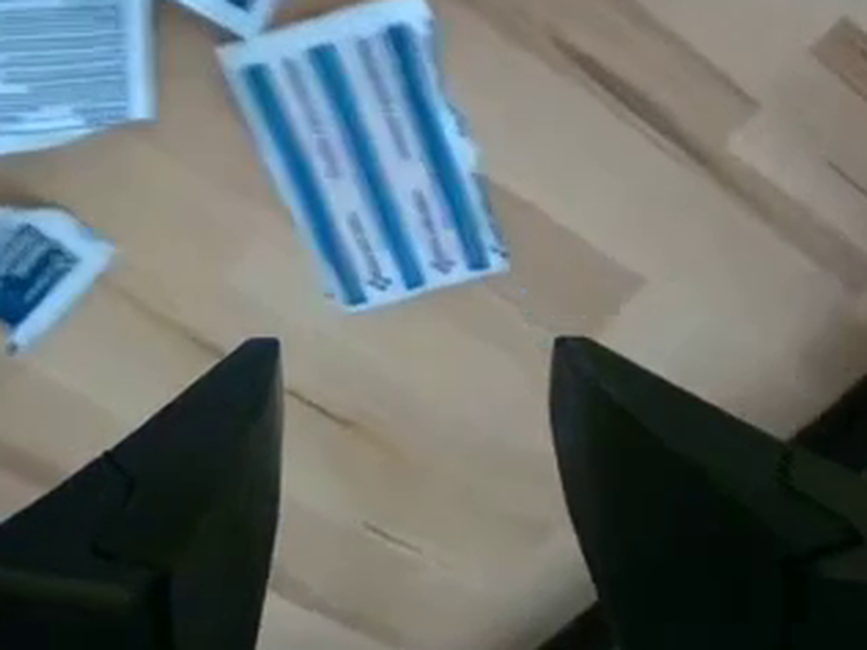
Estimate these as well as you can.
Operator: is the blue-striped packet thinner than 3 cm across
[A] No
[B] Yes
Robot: A
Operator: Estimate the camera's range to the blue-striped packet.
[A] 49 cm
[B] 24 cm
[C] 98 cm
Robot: B
